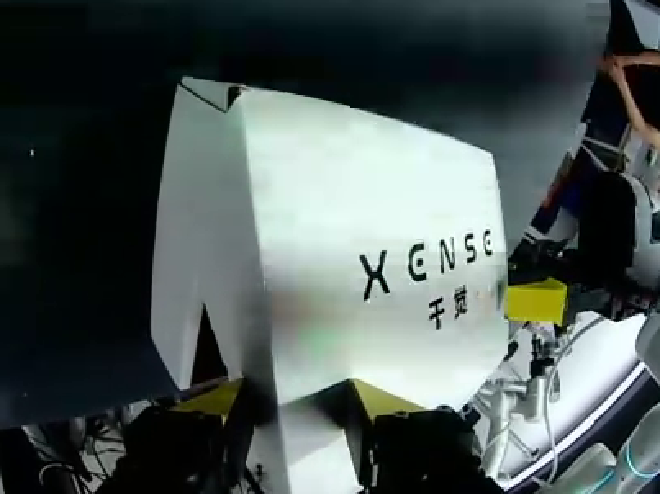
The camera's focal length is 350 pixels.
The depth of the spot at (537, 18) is 24.3 centimeters.
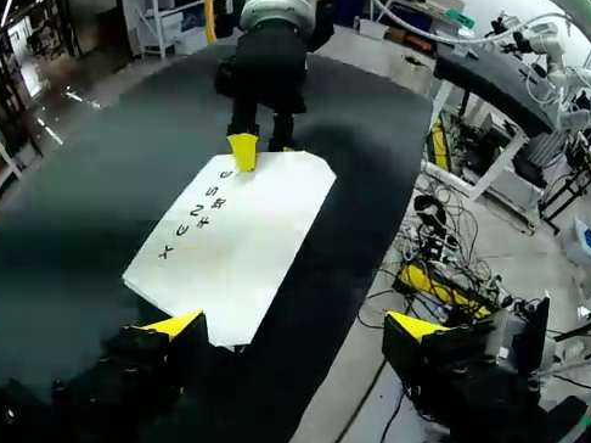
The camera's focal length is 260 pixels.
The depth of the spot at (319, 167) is 23.7 centimeters.
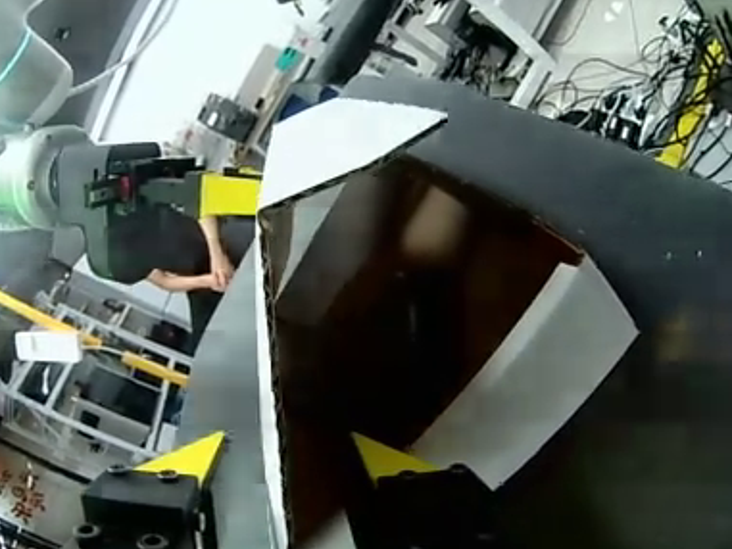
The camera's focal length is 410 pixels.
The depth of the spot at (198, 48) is 380.8 centimeters.
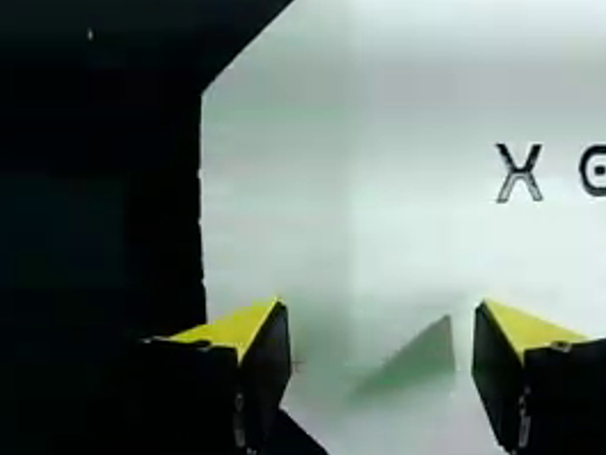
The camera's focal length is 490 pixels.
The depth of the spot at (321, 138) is 11.1 centimeters.
